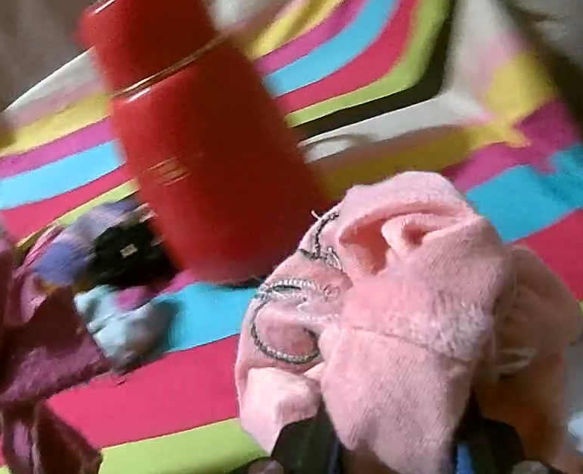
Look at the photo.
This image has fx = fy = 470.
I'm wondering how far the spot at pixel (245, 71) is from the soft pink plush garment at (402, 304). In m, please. Somewhere around 0.241 meters.
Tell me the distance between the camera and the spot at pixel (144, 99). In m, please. Roughly 0.274 meters.
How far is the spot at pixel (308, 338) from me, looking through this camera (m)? 0.116 meters from the camera.
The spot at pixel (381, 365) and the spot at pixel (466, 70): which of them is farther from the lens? Probably the spot at pixel (466, 70).
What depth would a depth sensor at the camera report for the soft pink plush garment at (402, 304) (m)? Looks like 0.089 meters.
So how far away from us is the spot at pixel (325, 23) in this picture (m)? About 0.623 meters from the camera.
